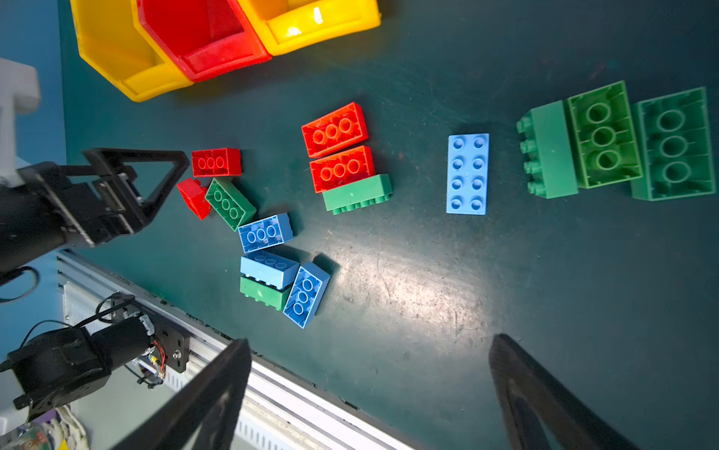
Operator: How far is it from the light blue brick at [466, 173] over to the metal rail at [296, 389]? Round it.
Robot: Around 13 inches.
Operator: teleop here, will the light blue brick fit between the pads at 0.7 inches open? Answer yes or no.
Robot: no
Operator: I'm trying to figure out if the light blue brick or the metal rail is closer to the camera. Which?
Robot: The nearer one is the light blue brick.
